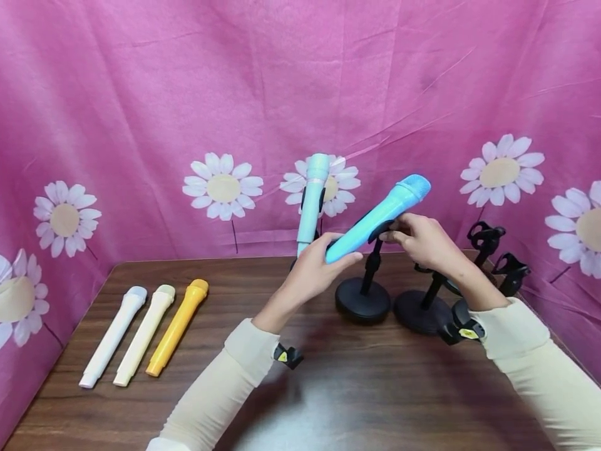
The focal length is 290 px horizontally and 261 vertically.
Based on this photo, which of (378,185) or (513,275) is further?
(378,185)

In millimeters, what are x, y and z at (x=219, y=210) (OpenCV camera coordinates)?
(-200, -41, 690)

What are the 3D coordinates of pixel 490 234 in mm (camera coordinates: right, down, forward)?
(372, 21, 622)

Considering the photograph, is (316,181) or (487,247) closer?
(316,181)

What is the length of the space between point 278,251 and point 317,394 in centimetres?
37.7

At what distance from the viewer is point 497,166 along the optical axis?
27.46 inches

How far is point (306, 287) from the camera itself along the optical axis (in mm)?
426

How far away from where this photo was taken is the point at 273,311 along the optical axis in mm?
404

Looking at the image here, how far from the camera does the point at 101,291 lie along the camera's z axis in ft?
2.21

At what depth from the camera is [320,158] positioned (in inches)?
22.92

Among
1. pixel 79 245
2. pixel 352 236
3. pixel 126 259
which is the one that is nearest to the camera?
pixel 352 236

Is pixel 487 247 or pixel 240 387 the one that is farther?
pixel 487 247

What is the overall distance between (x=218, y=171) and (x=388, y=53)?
403 millimetres

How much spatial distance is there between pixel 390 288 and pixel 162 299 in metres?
0.51

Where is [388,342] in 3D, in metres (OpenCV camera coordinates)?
(0.173, 0.257, 0.600)

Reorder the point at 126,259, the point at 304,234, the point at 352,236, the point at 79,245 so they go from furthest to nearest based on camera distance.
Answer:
the point at 126,259 → the point at 79,245 → the point at 304,234 → the point at 352,236

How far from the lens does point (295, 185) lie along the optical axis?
27.28 inches

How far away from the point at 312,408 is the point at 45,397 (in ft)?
1.59

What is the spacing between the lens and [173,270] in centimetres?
75.1

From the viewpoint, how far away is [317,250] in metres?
0.46

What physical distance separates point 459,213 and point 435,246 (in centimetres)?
39.2

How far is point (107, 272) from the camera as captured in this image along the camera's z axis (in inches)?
28.21

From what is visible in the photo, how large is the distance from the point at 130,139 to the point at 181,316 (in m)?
0.42
